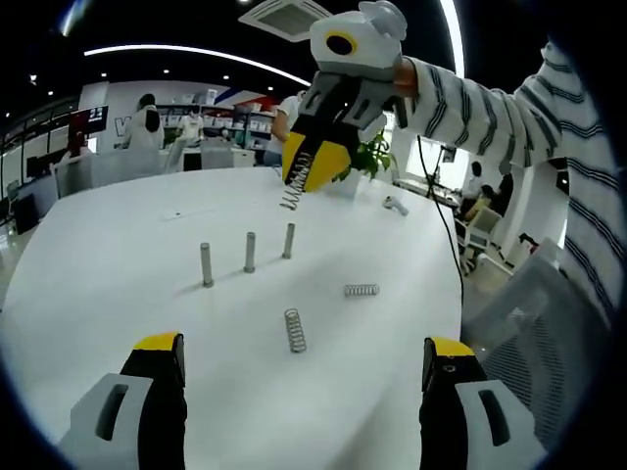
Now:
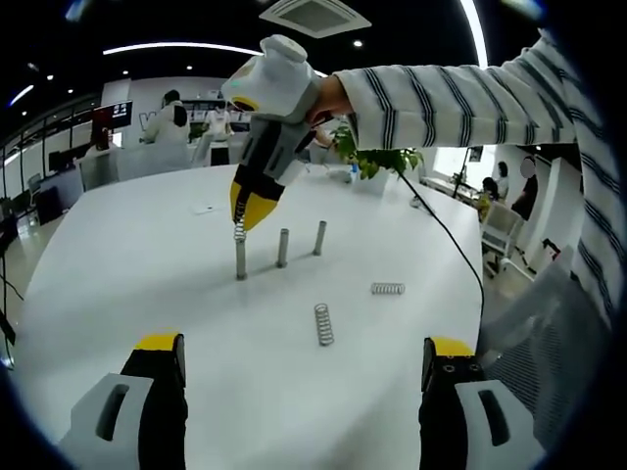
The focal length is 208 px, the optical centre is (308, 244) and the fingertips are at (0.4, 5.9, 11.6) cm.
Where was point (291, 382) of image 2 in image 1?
[264, 391]
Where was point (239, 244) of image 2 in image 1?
[204, 251]
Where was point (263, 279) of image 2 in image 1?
[230, 285]
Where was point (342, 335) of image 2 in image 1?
[315, 341]
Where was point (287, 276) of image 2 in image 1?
[256, 281]
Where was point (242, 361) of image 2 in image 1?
[212, 371]
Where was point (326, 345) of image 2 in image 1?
[299, 352]
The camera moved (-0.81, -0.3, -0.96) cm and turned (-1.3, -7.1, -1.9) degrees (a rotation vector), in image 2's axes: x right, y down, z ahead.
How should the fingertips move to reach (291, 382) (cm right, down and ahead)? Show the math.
In image 1: (264, 391)
Lens distortion: too large to triangulate
Depth by eye: about 15.7 cm
Right of the camera: about -1.6 cm
Down from the camera: about 12.4 cm
From the fingertips = (right, down, depth) - fingertips = (-1.6, 12.4, 15.7) - (0.4, 5.9, 11.6) = (-2.0, 6.5, 4.1) cm
Would the fingertips close on that exact spot? no
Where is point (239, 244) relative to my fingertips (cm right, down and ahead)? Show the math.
In image 1: (204, 251)
Lens distortion: small
Without the rotation = (204, 251) rotated by (1.3, 7.1, 1.9) degrees = (234, 243)
Disparity in x = 234 - 239 = -5 px, too small to triangulate
Depth by eye: about 24.3 cm
Right of the camera: about -8.4 cm
Down from the camera: about 0.0 cm
From the fingertips = (right, down, depth) - fingertips = (-8.4, 0.0, 24.3) - (0.4, 5.9, 11.6) = (-8.8, -5.9, 12.7) cm
Would the fingertips close on that exact spot? no
